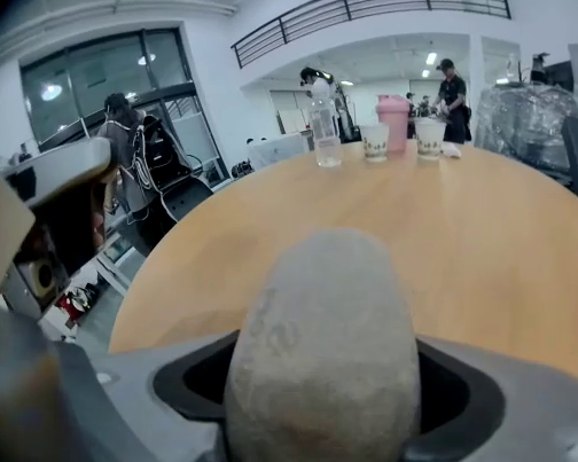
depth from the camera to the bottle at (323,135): 0.378 m
